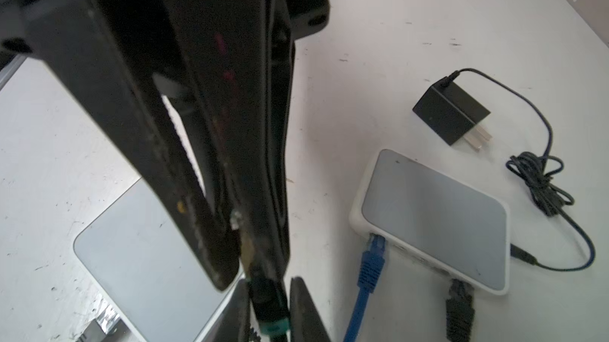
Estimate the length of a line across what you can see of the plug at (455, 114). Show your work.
True size: about 7.7 cm
Opposite edges: (430, 85), (482, 144)
Apparent size = sqrt((482 - 430)^2 + (144 - 85)^2) = 79 px
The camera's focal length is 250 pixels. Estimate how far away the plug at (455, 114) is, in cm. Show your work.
Distance from the camera = focal length * true size / apparent size = 250 * 7.7 / 79 = 24.4 cm
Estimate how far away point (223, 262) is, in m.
0.073
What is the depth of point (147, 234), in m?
0.167
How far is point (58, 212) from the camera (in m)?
0.193
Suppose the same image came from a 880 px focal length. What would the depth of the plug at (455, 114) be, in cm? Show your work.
Distance from the camera = focal length * true size / apparent size = 880 * 7.7 / 79 = 85.8 cm
